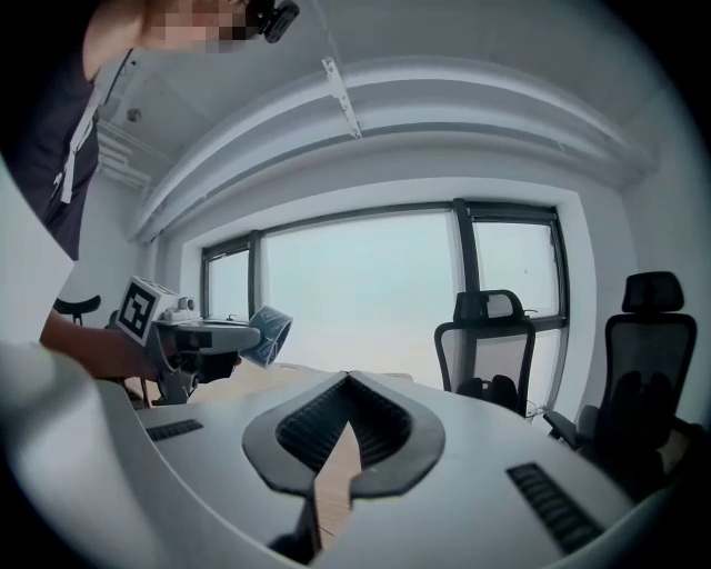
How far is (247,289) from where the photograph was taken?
53.16 inches

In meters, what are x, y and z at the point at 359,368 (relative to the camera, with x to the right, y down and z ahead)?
(0.027, 0.585, 1.131)

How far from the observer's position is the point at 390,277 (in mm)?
1106

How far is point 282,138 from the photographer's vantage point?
63.9 centimetres

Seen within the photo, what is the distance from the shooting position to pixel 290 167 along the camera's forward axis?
2.938ft

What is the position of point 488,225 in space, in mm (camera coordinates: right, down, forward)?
(898, -418, 927)

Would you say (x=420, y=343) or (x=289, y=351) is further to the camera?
(x=289, y=351)

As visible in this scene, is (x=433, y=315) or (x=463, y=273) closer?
(x=463, y=273)

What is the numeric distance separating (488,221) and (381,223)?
0.744 m

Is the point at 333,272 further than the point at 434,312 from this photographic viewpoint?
Yes

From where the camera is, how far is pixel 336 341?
1.173 m

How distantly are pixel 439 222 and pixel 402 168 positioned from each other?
46.2cm

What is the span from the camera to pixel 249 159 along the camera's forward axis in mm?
723

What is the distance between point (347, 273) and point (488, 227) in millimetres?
1033

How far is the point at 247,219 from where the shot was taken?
105.8 centimetres

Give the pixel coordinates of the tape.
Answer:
[267, 333]

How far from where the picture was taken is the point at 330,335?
3.883 feet

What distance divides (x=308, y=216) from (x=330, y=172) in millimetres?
377
